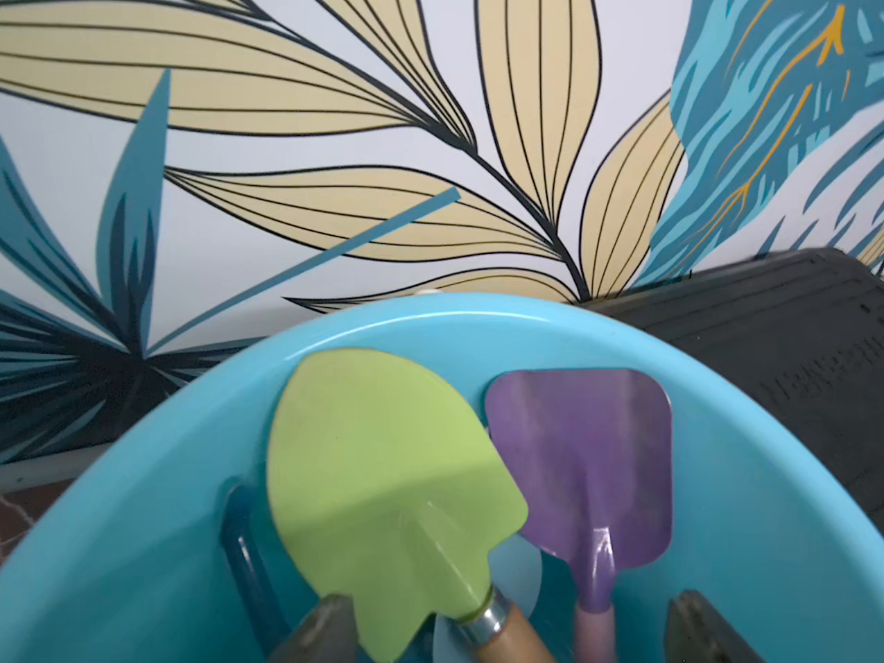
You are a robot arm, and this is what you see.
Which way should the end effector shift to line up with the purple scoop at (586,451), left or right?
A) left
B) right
B
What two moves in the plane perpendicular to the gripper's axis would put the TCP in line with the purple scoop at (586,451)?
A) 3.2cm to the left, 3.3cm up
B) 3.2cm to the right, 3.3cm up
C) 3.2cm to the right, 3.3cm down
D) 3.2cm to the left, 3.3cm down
C
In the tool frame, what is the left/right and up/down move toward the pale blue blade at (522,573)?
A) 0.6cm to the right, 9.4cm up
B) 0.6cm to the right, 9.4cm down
B
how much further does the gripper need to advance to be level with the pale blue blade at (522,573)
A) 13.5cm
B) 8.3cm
B
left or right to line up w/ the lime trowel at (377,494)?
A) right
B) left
B
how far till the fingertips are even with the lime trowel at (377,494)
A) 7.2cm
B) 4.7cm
B
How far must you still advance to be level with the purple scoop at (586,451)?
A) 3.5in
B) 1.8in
A
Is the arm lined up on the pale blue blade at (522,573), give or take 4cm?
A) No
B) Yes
A
